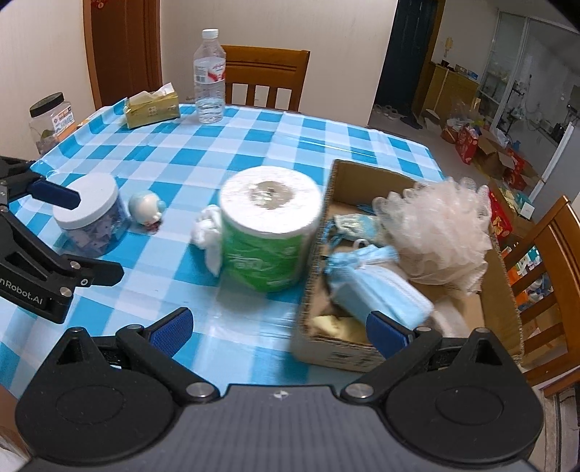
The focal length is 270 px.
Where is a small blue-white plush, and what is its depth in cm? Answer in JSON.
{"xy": [145, 207], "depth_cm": 31.1}
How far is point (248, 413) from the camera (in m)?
0.05
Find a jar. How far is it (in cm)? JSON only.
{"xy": [99, 222], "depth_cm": 26.9}
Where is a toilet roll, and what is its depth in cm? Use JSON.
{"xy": [270, 207], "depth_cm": 23.7}
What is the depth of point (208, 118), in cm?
53.8
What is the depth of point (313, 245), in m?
0.26
